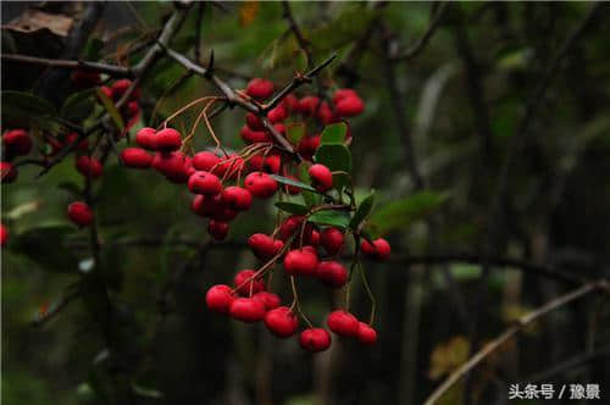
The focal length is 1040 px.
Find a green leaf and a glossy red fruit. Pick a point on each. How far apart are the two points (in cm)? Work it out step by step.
Green leaf: pixel (406, 211), depth: about 27.4 cm
Glossy red fruit: pixel (172, 166), depth: about 19.6 cm
Offset in the image plane: about 5.2 cm
Depth offset = 27.4 - 19.6 = 7.8 cm
Straight-line distance = sqrt(offset in the image plane^2 + depth offset^2) = sqrt(5.2^2 + 7.8^2) = 9.4 cm
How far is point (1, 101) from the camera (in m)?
0.215
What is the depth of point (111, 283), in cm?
27.3
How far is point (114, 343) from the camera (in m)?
0.271
